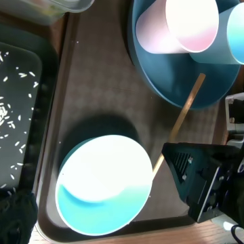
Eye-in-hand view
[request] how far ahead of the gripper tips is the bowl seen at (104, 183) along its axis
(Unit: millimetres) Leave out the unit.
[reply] 160
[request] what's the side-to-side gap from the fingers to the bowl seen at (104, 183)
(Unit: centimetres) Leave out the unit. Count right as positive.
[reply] -4.2
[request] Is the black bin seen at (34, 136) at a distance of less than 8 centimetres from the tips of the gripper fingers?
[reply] No
